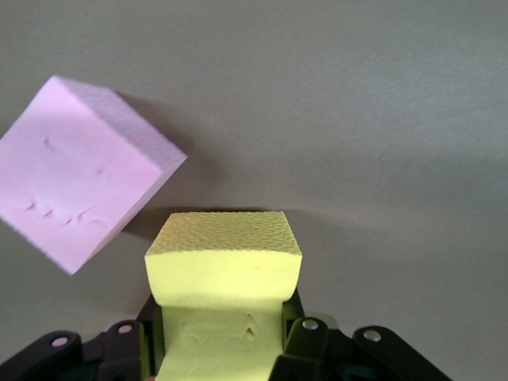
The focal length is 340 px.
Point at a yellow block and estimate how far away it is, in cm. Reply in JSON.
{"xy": [225, 259], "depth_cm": 12.9}
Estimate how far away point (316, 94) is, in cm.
19.8
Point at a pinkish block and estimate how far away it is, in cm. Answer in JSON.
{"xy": [71, 170], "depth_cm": 14.3}
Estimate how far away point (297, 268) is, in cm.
13.1
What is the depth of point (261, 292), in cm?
13.1
